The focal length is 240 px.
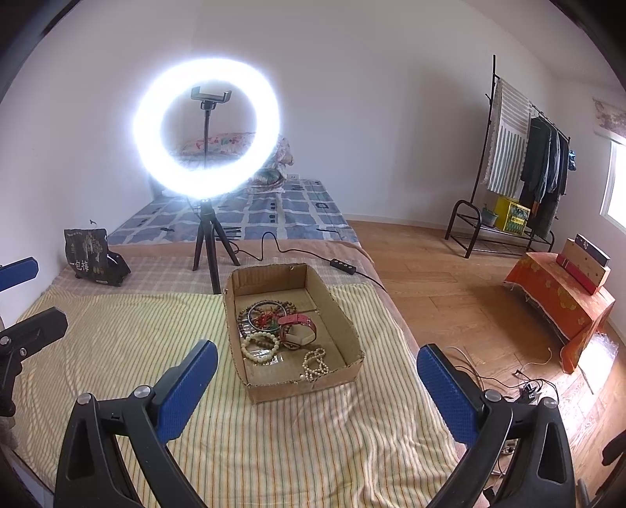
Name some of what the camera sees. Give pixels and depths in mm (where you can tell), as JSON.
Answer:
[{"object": "shallow open box", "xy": [293, 332], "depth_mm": 375}, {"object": "striped yellow cloth", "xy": [117, 343], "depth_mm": 322}, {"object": "wooden floor", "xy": [450, 293], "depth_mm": 1151}, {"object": "cream bead bracelet", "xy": [259, 346]}, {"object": "pale pearl string", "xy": [315, 365]}, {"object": "dark printed pouch", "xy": [91, 254]}]

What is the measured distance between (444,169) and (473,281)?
101.8 centimetres

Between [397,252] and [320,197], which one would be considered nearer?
[320,197]

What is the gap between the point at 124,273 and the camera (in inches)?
18.77

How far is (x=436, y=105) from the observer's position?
4.529 ft

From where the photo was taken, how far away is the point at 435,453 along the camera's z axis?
0.755ft

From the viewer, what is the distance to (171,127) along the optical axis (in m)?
1.110

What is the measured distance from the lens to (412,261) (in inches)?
55.38

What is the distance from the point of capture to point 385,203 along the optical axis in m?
1.845

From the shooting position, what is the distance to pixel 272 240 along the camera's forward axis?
0.717 m

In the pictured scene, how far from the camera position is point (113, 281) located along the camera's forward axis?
44.2cm

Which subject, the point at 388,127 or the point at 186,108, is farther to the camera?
the point at 388,127

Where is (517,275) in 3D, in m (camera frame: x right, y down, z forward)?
(1.279, 0.023, 1.120)

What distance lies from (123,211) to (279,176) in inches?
32.16

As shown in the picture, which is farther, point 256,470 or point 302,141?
point 302,141

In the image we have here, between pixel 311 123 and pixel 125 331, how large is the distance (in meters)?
1.636

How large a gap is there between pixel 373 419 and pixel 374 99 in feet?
6.048

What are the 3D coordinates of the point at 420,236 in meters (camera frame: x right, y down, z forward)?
(0.842, -0.283, 1.784)
